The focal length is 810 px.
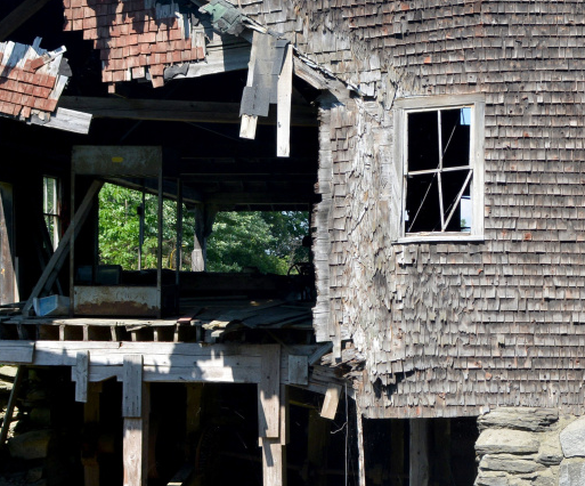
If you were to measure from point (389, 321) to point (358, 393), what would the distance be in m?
0.75

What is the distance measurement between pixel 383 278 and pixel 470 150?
147 centimetres

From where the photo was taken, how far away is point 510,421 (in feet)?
22.8

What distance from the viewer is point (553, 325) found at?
23.3 ft

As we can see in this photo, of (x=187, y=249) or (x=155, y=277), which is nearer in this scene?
(x=155, y=277)

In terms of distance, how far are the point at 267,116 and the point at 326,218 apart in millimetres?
1119

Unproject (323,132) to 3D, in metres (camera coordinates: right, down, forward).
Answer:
(0.31, -1.07, 7.83)

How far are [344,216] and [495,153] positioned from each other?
1.54 meters

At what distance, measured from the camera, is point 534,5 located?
23.7 feet

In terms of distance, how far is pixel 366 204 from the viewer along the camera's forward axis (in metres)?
7.58

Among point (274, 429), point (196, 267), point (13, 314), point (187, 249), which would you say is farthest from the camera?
point (187, 249)

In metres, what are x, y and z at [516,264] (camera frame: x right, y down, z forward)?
(2.04, 0.19, 7.18)

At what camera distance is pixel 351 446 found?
37.1 ft

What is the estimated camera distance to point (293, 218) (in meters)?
32.8

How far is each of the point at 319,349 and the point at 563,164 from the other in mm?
3323

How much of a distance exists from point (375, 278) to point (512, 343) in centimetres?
139

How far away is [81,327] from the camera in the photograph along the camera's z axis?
402 inches

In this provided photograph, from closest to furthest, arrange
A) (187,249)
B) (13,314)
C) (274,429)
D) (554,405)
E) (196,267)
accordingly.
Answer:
1. (554,405)
2. (274,429)
3. (13,314)
4. (196,267)
5. (187,249)

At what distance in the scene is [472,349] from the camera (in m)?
7.20

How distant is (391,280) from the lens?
24.4 feet

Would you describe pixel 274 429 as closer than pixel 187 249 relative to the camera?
Yes

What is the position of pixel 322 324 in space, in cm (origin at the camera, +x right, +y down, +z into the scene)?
(29, 78, 776)

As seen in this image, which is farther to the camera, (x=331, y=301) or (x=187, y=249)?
(x=187, y=249)
